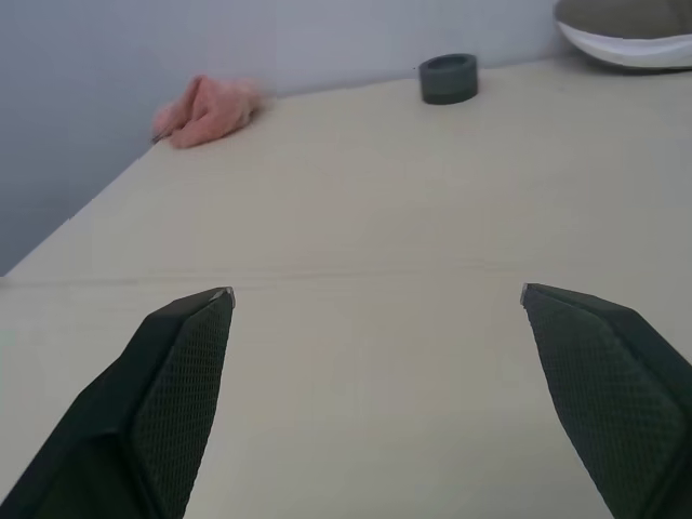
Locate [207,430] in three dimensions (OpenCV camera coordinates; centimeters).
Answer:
(-2.7, 3.3, 8.3)

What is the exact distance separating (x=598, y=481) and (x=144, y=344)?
0.081 meters

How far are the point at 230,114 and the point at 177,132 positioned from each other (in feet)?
0.252

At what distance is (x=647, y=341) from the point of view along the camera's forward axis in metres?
0.067

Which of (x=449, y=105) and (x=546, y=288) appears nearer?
(x=546, y=288)

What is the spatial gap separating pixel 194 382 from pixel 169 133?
572 millimetres

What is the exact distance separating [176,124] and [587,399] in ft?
1.932

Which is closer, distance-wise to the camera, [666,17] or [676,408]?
[676,408]

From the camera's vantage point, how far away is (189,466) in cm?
7.4

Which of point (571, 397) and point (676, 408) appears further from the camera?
point (571, 397)

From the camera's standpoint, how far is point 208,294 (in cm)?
9.4

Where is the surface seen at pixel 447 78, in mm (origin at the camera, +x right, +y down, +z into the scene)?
(110, -202, 464)

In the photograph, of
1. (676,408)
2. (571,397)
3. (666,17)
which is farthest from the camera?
(666,17)

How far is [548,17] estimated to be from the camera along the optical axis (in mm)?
500

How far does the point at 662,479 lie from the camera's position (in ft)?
0.196

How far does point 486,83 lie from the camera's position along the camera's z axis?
50.1 cm

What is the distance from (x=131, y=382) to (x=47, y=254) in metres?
0.402

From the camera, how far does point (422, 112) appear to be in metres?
0.471

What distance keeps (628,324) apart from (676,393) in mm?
14

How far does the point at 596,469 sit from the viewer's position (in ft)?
0.245

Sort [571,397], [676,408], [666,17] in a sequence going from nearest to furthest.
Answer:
[676,408]
[571,397]
[666,17]

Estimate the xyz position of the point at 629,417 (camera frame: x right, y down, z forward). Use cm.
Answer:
(4.4, 2.4, 6.6)

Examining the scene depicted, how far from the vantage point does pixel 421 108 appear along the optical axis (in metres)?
0.481
